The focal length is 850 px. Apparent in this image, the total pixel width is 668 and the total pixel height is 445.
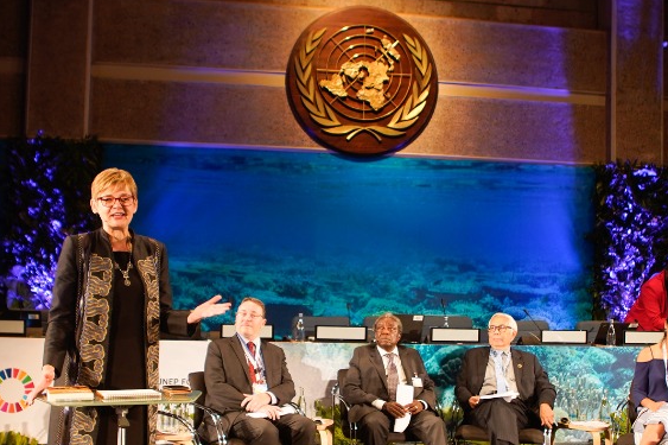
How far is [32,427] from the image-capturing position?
5477 millimetres

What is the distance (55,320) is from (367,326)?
406 cm

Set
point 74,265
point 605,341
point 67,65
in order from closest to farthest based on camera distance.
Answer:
point 74,265
point 605,341
point 67,65

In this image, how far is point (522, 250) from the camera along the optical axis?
9.18m

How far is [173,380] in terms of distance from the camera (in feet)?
19.4

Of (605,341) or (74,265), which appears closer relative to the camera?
(74,265)

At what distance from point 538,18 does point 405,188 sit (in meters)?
2.45

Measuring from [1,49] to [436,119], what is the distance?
4.48 m

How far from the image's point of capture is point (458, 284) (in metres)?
9.09

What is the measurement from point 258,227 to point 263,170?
597 mm

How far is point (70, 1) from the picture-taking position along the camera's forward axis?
8594mm

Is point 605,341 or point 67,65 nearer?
point 605,341

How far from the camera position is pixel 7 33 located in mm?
8671

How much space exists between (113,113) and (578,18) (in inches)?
204

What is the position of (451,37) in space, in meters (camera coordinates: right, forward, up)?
(1.25, 9.25, 1.97)

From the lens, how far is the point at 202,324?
838 cm

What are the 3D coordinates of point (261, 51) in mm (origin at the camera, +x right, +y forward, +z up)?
(-747, 8944, 1757)

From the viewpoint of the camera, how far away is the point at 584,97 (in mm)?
9403

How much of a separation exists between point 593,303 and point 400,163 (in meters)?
2.54

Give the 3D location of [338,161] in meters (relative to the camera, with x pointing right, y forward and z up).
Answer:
(0.05, 9.04, 0.63)

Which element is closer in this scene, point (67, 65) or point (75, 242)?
point (75, 242)

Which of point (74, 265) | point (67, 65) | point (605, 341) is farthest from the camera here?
point (67, 65)

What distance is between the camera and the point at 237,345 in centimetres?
516
